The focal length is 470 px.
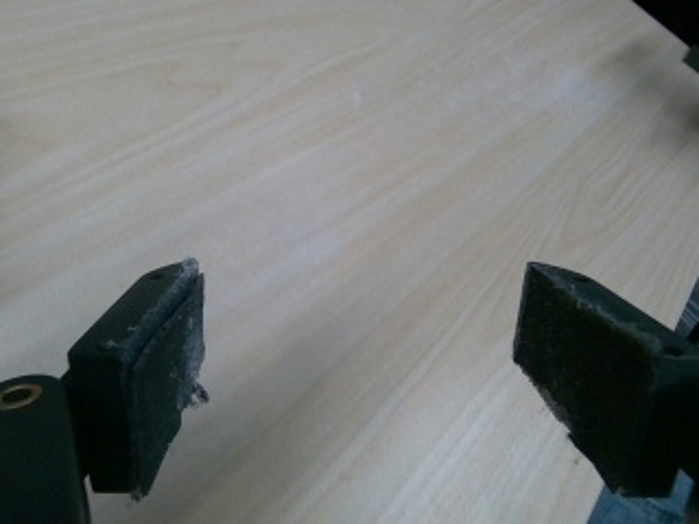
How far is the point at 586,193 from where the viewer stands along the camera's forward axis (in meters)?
0.288

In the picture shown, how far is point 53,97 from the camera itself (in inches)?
7.08

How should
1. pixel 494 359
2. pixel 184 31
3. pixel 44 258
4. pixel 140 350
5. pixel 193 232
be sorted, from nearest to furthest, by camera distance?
pixel 140 350 → pixel 44 258 → pixel 193 232 → pixel 494 359 → pixel 184 31

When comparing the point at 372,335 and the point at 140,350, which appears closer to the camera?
the point at 140,350

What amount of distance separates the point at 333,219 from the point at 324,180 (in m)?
0.021

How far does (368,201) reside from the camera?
0.218 m

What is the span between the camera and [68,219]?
0.158 m

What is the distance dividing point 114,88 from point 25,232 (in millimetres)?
78

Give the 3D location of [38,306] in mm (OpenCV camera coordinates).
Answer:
(-98, 14, 141)

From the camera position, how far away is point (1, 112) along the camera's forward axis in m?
0.168

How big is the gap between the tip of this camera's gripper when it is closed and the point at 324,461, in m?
0.072

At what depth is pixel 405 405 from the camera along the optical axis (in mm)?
175

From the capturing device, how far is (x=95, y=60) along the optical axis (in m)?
0.197

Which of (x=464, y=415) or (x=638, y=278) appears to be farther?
(x=638, y=278)

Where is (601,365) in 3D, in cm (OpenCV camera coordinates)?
(4.0, 1.6, 7.8)

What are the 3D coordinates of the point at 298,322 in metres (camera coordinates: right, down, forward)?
(-0.019, 0.022, 0.175)

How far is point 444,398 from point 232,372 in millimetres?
81

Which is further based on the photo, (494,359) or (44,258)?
(494,359)

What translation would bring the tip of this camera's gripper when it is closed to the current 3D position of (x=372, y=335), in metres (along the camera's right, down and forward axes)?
(0.006, 0.022, 0.071)

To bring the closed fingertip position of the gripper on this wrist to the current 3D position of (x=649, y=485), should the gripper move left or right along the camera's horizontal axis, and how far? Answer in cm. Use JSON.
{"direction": "right", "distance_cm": 4.1}

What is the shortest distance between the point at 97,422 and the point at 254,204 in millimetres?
137

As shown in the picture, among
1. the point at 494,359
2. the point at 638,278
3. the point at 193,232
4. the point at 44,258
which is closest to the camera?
the point at 44,258

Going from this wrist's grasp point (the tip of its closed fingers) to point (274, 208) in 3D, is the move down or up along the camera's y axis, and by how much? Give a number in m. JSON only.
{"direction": "up", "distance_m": 0.029}

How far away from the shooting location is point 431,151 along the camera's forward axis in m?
0.253

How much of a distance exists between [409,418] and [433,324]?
42mm

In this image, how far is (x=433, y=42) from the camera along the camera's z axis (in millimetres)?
309

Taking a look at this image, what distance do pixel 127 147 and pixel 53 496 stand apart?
16.3 cm
